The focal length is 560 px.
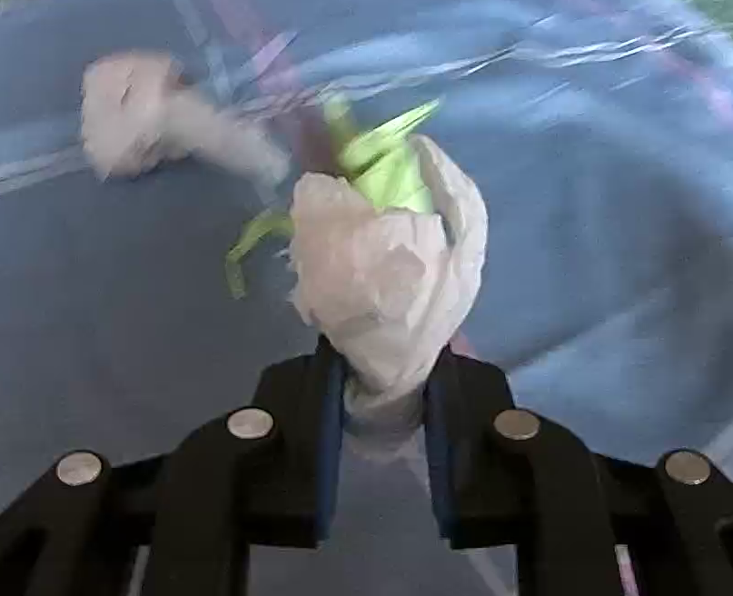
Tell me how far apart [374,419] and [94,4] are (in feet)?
1.581

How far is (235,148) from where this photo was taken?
0.270m

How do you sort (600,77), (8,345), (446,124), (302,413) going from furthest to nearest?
1. (600,77)
2. (446,124)
3. (8,345)
4. (302,413)

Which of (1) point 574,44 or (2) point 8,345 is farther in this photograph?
(1) point 574,44

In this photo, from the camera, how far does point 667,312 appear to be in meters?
0.256

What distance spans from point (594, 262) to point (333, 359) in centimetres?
21.6

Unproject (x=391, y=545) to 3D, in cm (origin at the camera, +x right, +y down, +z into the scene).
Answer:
(0.9, 9.3, 19.4)

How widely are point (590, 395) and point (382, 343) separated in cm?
16.8

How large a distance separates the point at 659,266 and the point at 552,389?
4.04 inches

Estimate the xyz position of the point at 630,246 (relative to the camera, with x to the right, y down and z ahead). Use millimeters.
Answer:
(143, -23, 280)

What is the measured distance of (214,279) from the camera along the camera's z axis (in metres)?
0.256

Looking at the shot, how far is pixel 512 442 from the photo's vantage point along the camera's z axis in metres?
0.077

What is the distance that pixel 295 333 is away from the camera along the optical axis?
0.243 meters

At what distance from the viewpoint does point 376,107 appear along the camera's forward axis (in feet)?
1.102

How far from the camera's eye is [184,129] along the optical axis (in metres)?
0.263

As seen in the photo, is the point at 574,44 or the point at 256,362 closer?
the point at 256,362

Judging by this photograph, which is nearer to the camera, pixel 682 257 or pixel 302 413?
pixel 302 413

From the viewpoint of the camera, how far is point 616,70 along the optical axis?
383 mm

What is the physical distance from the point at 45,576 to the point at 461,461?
5.6 cm

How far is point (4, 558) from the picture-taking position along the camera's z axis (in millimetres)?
53

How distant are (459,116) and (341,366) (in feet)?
0.898

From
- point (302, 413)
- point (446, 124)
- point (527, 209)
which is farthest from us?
point (446, 124)

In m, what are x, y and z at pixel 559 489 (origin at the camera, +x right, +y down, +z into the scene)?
(0.025, 0.026, 0.068)
